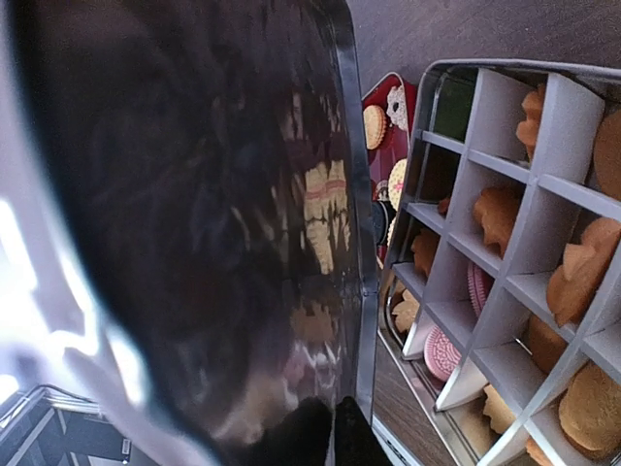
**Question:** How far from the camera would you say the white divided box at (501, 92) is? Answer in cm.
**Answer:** 14 cm

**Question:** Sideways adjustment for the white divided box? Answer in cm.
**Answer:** 9 cm to the right

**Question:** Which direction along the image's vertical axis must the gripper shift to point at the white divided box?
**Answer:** up

